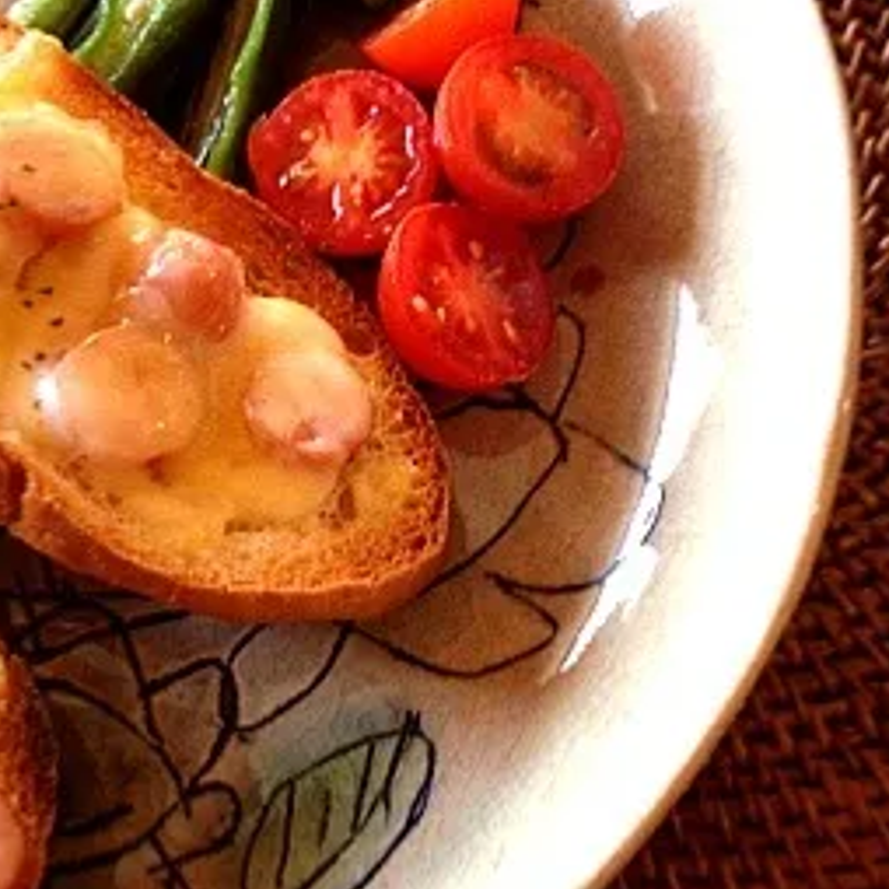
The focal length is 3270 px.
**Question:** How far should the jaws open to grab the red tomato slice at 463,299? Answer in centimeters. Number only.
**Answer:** 2

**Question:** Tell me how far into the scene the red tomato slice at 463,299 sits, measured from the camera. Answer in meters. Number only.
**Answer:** 0.45

